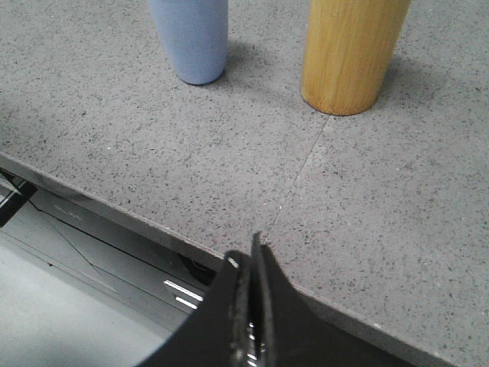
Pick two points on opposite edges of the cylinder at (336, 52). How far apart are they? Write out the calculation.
Physical span ~ 7.4 cm
Edge pixels: (304, 48), (389, 59)
Apparent span = sqrt((389 - 304)**2 + (59 - 48)**2) = 86 px
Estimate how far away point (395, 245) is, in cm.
29.2
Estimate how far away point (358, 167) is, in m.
0.336
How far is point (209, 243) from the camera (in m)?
0.299
